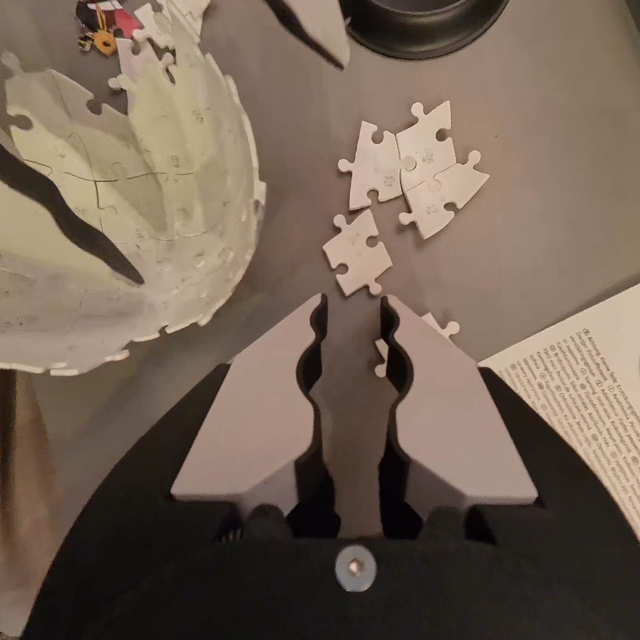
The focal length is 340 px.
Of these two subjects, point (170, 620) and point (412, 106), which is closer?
point (170, 620)

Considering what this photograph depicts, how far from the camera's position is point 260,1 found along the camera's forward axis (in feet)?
0.59

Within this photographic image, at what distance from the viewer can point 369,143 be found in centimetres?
16.1

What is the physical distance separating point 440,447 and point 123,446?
16.2 centimetres

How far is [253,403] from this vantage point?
0.272 feet

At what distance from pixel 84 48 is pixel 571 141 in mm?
243

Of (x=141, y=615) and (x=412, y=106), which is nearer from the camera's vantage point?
(x=141, y=615)

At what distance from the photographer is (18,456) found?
22.2 cm

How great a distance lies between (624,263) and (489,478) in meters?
0.14

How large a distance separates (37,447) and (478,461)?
10.14 inches

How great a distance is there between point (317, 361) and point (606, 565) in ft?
0.26

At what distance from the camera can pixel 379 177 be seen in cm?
16.0

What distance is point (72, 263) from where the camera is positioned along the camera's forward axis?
11.9cm

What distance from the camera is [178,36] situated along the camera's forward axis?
129 millimetres

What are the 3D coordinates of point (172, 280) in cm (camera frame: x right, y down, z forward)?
(-6.6, -1.8, 17.0)

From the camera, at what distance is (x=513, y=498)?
2.29 inches

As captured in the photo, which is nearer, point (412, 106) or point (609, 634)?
point (609, 634)

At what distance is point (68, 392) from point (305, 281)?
12.9 cm

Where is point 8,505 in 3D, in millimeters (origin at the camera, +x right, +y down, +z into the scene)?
(-178, 109, 218)

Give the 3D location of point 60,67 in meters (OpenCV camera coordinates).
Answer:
(-0.130, -0.129, 0.198)

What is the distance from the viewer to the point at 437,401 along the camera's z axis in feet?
0.26
